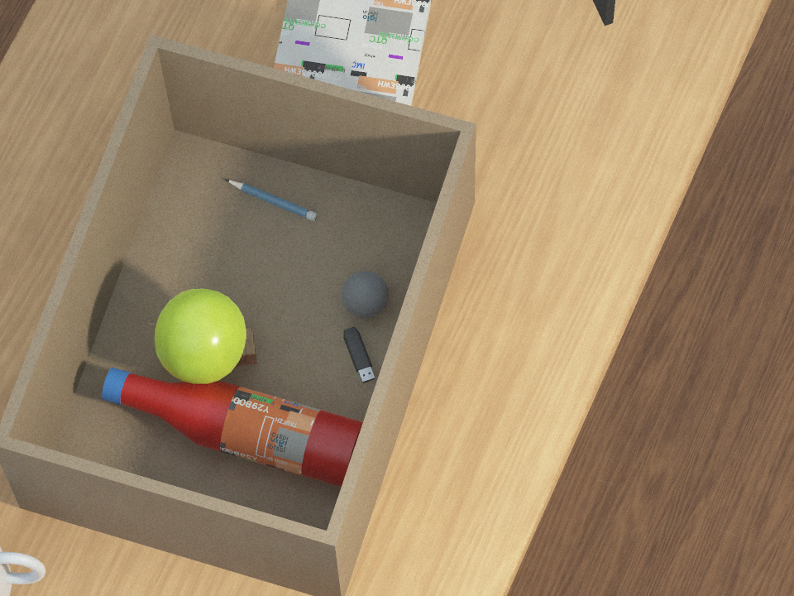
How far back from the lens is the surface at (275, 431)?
Approx. 2.51m.
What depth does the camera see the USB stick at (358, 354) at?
Approx. 2.59m.
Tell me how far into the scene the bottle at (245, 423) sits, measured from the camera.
Approx. 2.51m.
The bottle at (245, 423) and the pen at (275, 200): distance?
Approx. 0.24m.
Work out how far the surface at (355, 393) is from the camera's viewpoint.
Approx. 2.59m.
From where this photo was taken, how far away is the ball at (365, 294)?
Approx. 2.58m.
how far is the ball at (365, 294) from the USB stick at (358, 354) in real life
Approx. 0.06m.
